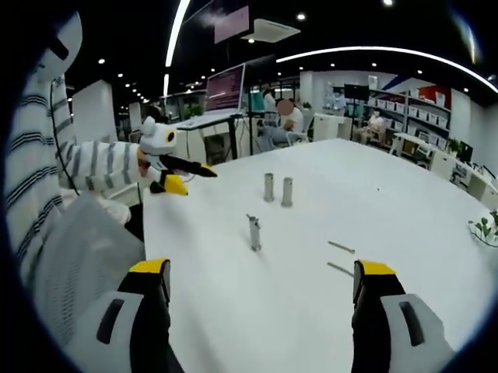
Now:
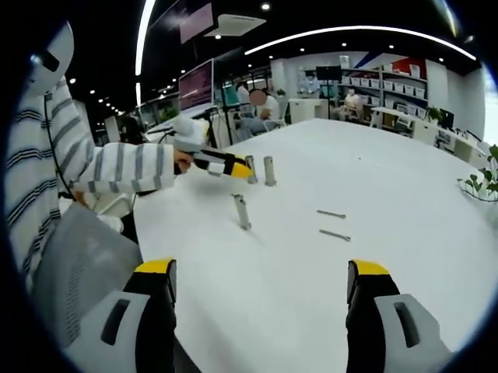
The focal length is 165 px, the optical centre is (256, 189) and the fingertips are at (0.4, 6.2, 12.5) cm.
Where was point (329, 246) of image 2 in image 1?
[335, 280]
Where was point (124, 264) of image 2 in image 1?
[125, 261]
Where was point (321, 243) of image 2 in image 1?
[327, 276]
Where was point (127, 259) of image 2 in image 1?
[130, 255]
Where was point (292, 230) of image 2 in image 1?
[301, 258]
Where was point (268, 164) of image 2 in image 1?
[287, 185]
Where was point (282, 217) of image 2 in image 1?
[294, 243]
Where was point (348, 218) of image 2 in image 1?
[357, 252]
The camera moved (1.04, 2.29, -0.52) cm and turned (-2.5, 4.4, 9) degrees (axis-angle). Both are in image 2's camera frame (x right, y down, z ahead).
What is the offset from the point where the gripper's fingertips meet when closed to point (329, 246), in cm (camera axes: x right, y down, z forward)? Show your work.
In image 1: (335, 280)
Lens distortion: too large to triangulate
Depth by eye ≈ 21.3 cm
Right of the camera ≈ 10.6 cm
Down from the camera ≈ 8.1 cm
Offset = (right, down, depth) − fingertips = (10.6, 8.1, 21.3) − (0.4, 6.2, 12.5) = (10.2, 1.9, 8.8) cm
Between the fingers? no
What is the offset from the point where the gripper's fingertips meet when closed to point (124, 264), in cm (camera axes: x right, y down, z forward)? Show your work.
In image 1: (125, 261)
Lens distortion: too large to triangulate
Depth by eye ≈ 19.2 cm
Right of the camera ≈ -22.6 cm
Down from the camera ≈ 12.8 cm
Offset = (right, down, depth) − fingertips = (-22.6, 12.8, 19.2) − (0.4, 6.2, 12.5) = (-23.0, 6.6, 6.7) cm
Between the fingers? no
